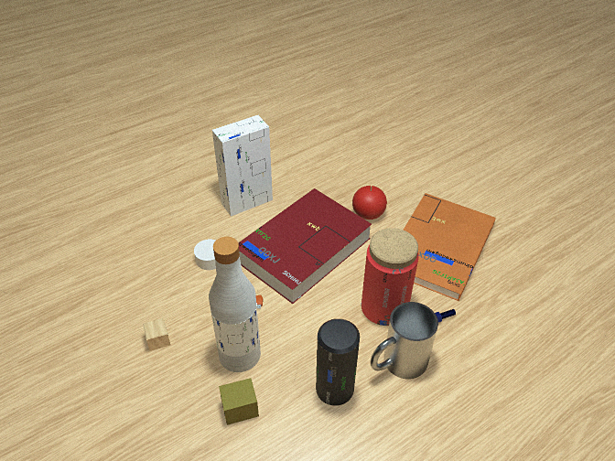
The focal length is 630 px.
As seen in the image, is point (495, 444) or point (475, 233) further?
point (475, 233)

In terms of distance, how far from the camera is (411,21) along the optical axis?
5.323ft

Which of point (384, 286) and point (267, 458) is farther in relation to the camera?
point (384, 286)

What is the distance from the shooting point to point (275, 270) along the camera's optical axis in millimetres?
977

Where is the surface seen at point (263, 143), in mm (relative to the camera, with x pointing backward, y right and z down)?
(-1039, -73, -144)

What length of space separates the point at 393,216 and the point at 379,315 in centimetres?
24.6

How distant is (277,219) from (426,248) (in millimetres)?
252

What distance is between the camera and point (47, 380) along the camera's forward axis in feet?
2.895

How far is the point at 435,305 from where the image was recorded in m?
0.974

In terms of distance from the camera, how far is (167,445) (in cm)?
81.5

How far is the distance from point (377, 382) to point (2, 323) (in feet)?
1.836

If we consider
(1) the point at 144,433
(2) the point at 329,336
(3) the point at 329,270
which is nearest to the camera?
(2) the point at 329,336

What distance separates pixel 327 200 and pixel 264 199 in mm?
119

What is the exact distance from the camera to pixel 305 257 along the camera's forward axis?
996 mm

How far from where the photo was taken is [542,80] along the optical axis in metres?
1.431

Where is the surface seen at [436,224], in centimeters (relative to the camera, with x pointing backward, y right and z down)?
(-107.4, 22.4, -1.0)

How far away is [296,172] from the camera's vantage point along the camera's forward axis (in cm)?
119.5
